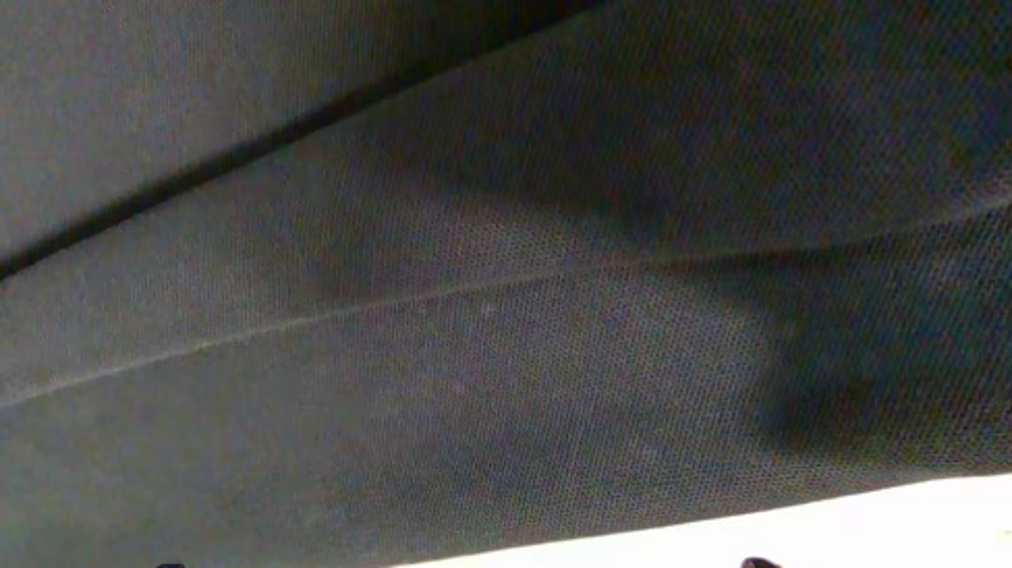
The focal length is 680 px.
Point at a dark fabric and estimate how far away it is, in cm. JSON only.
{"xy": [687, 272], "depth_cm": 11.4}
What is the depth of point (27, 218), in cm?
15.5
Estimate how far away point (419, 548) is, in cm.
15.4
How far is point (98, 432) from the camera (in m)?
0.175
